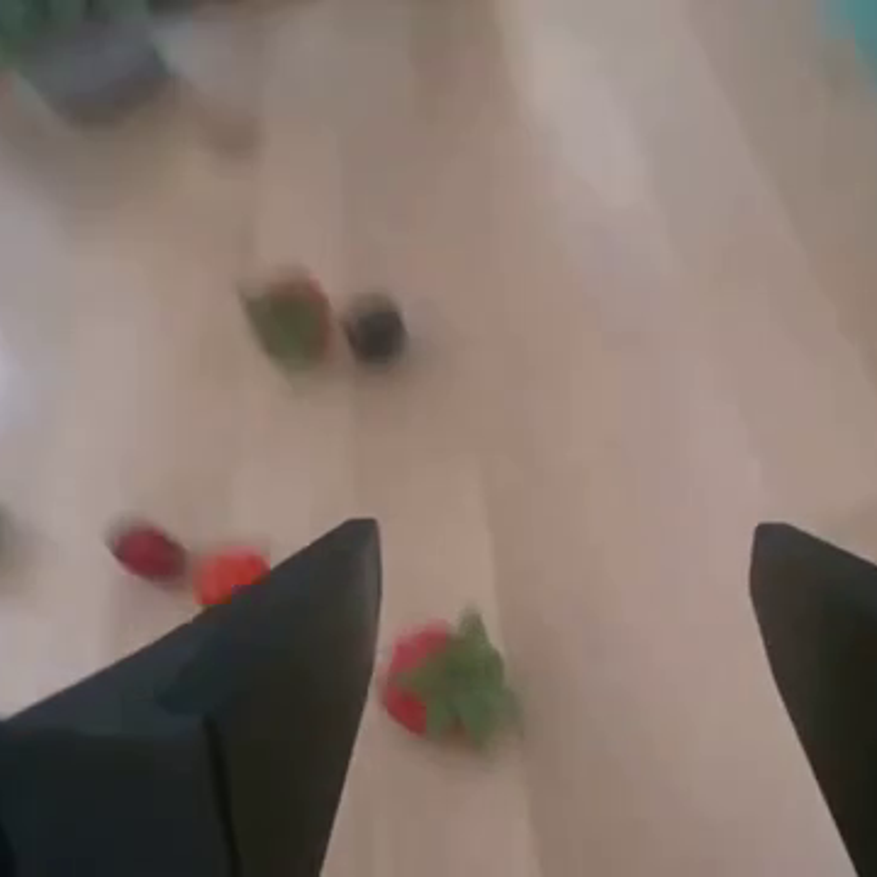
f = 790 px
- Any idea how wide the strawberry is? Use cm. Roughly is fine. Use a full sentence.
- The strawberry is roughly 4 centimetres across.
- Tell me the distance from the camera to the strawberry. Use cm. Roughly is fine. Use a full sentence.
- The range from the camera to the strawberry is 22 centimetres.
